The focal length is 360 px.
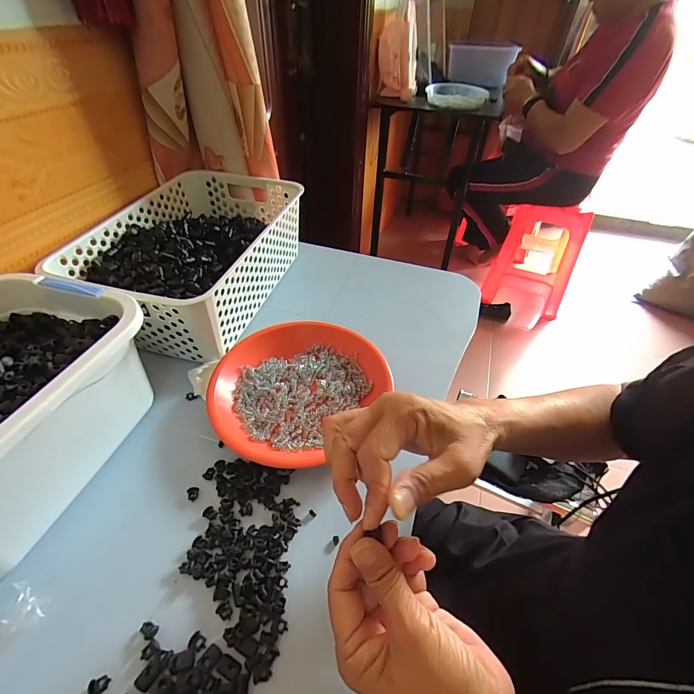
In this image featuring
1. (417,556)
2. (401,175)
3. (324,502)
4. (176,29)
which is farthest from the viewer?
(401,175)

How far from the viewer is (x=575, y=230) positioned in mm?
1252

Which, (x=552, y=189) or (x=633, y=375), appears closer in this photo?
(x=552, y=189)

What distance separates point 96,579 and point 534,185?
4.851 ft

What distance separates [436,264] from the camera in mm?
1952

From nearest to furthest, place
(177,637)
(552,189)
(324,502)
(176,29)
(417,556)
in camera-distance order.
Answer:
(417,556) → (177,637) → (324,502) → (176,29) → (552,189)

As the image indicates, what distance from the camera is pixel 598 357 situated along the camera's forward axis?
5.117ft

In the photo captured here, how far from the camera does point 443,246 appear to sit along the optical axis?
1.882 metres

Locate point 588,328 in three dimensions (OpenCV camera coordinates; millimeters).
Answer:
(1072, -81, 1602)

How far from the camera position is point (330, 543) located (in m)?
0.304

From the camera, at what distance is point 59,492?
296 mm

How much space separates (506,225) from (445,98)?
532 mm

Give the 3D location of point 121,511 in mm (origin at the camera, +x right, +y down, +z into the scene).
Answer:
(-194, 141, 310)

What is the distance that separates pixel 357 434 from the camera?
0.816 ft

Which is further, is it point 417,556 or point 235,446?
point 235,446

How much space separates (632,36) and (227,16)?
40.72 inches

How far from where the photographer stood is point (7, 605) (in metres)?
0.253

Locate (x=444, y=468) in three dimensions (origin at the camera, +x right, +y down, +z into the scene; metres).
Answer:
(0.061, 0.076, 0.226)

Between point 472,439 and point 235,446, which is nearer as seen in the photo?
point 472,439

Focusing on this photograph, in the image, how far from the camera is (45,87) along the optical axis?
0.374 metres

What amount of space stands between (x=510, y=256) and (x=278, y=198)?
1170mm

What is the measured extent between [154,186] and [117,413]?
359 mm

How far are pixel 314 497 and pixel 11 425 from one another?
0.229 meters
